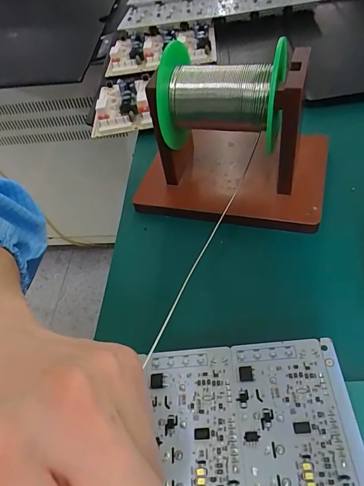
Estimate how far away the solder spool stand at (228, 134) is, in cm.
25.7
